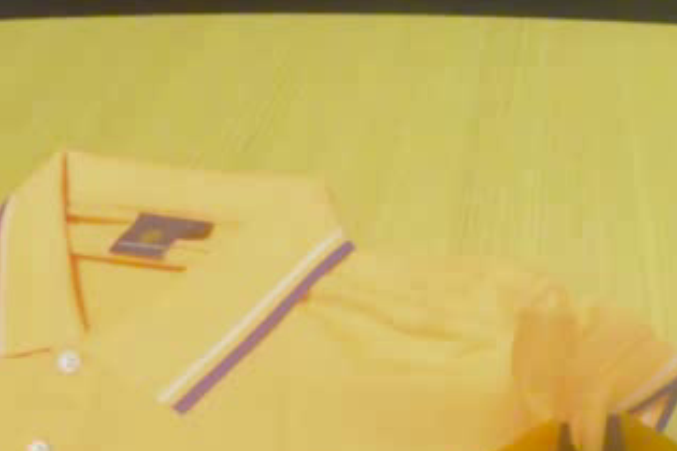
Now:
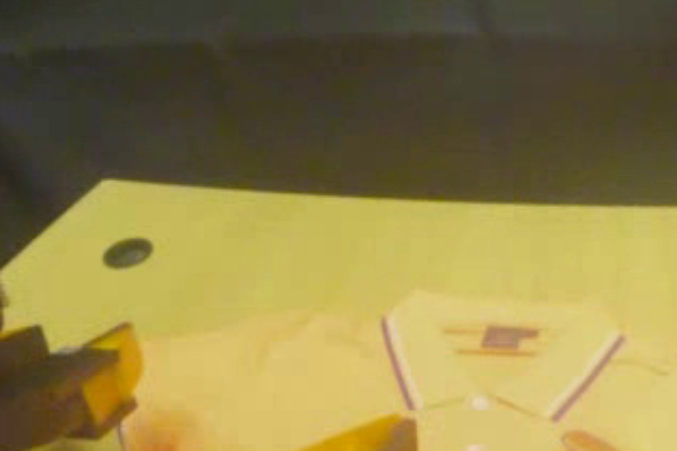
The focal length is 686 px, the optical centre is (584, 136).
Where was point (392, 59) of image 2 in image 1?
out of view
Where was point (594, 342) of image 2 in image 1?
[292, 252]
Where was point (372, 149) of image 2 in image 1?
out of view
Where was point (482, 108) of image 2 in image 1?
out of view
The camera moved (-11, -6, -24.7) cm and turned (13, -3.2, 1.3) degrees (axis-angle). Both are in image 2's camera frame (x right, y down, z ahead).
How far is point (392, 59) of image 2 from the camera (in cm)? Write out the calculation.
In image 1: out of view, so can't triangulate
Estimated depth ≈ 65.7 cm
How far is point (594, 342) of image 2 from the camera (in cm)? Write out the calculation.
In image 1: (292, 252)
Lens distortion: too large to triangulate
Estimated depth ≈ 47.5 cm
